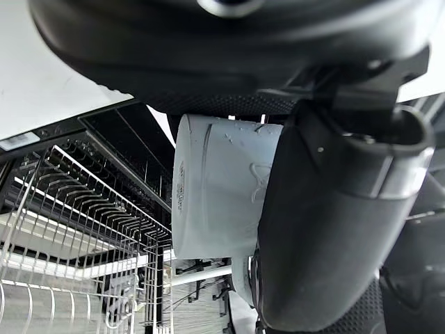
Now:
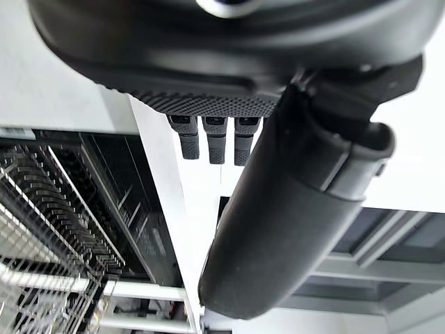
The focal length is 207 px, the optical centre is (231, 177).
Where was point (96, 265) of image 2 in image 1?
[148, 241]
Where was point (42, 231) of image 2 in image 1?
[89, 227]
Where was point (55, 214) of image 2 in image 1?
[93, 208]
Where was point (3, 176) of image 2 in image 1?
[30, 189]
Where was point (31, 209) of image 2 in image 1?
[70, 211]
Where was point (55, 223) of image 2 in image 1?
[97, 216]
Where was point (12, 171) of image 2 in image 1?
[36, 182]
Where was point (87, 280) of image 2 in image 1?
[146, 254]
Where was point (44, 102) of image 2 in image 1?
[29, 98]
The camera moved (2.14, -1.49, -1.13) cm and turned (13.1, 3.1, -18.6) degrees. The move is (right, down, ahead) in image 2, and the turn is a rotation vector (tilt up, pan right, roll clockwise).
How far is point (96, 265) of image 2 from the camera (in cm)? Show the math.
Same point in image 1: (148, 241)
Lens distortion: small
Without the rotation = (148, 241) rotated by (-13.1, -3.1, 18.6) degrees = (100, 263)
Disparity in x = 100 - 96 = 4 px, too small to triangulate
Depth: about 61.5 cm
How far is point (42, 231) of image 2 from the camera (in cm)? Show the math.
Same point in image 1: (89, 227)
Lens distortion: small
Without the rotation = (89, 227) rotated by (-13.1, -3.1, 18.6) degrees = (45, 226)
Disparity in y = 226 - 231 = -5 px, too small to triangulate
Depth: about 47.7 cm
